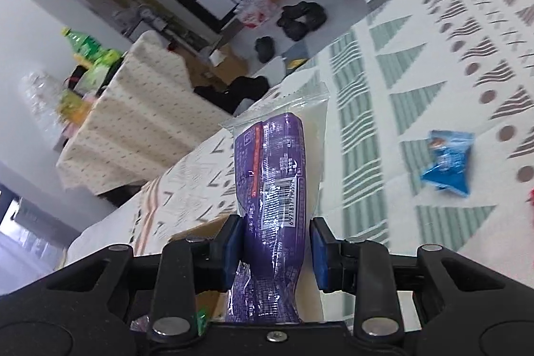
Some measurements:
If a robot used the blue packet @ (x=450, y=147)'s position as its estimate of where the barcode is, which way would that estimate be off in the image, right or left?
Answer:
right
If a robot asked for the leftmost of the purple pack and the blue packet @ (x=450, y=147) picked the purple pack, did it make a mistake?
Answer:
no
Suppose a leash fixed at the camera lets a toy go as far as the barcode at most. Could the toy get to the blue packet @ (x=450, y=147)?
Answer:
no
